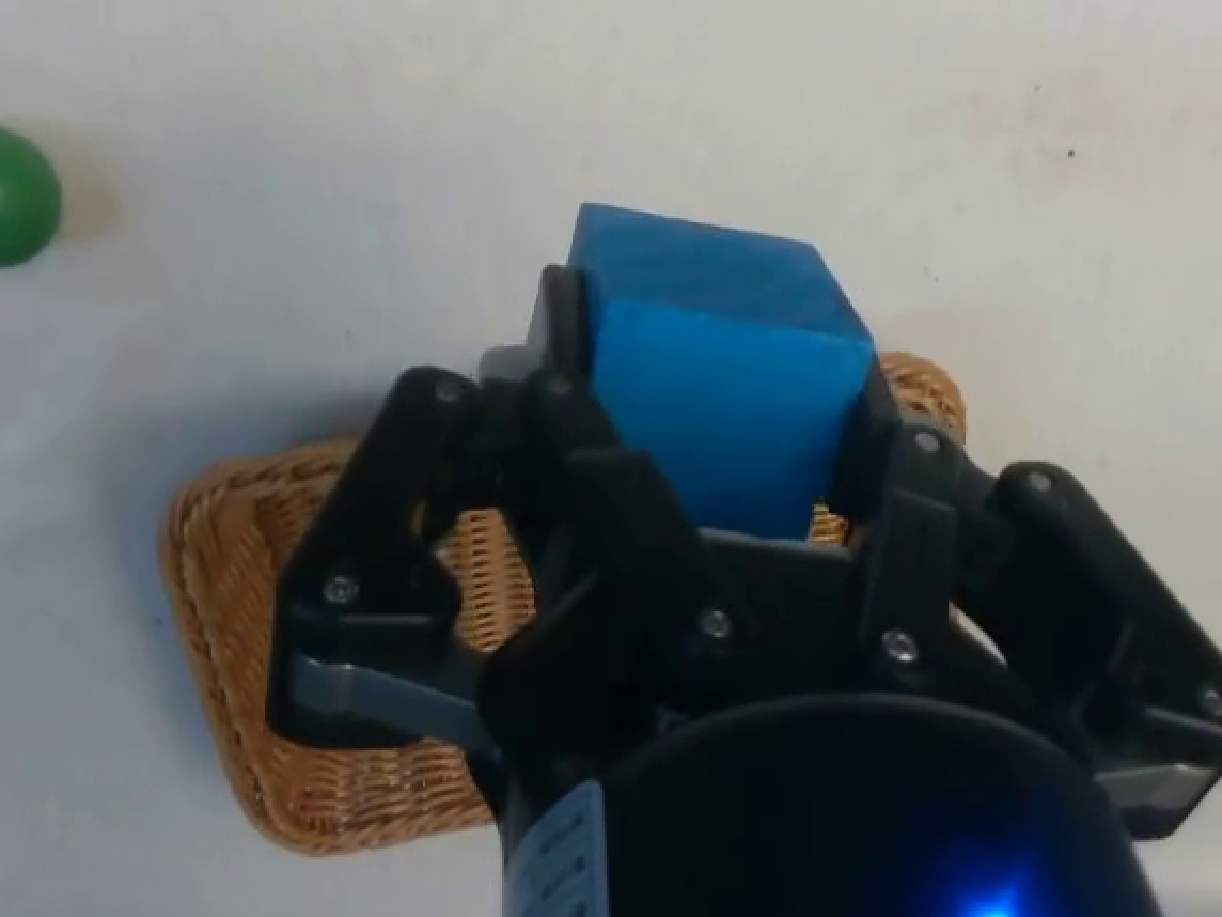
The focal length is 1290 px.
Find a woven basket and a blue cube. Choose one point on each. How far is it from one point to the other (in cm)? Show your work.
Woven basket: at (236, 522), depth ≈ 48.6 cm
Blue cube: at (735, 351), depth ≈ 19.5 cm
Gap in the image plane ≈ 14.6 cm
Depth gap = 48.6 - 19.5 = 29.1 cm
Total distance = sqrt(gap in the image plane^2 + depth gap^2) = sqrt(14.6^2 + 29.1^2) = 32.6 cm
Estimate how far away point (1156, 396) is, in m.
0.55
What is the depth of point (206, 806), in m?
0.61
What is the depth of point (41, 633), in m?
0.54
